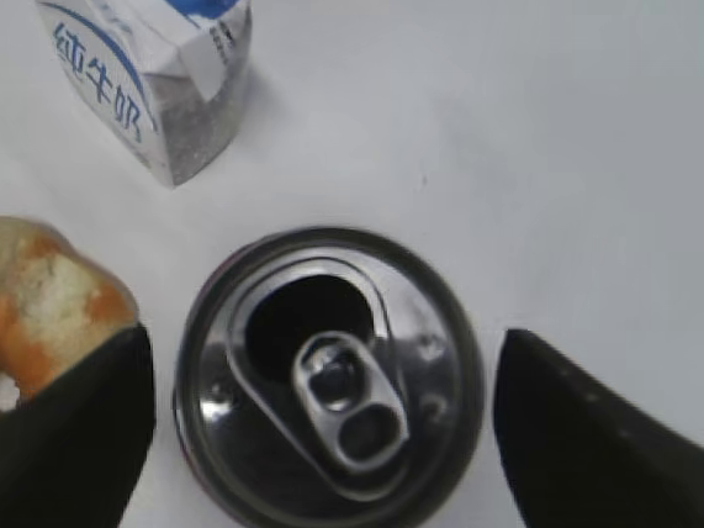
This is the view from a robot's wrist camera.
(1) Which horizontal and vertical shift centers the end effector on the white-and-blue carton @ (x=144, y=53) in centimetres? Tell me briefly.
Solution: 5.2 centimeters left and 5.4 centimeters up, then it's aligned.
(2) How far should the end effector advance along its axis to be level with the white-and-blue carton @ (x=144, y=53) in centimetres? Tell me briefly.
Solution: Approximately 8.1 centimeters.
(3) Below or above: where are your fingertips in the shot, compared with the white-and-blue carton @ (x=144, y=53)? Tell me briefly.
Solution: The fingertips appear below the white-and-blue carton @ (x=144, y=53) in the shot.
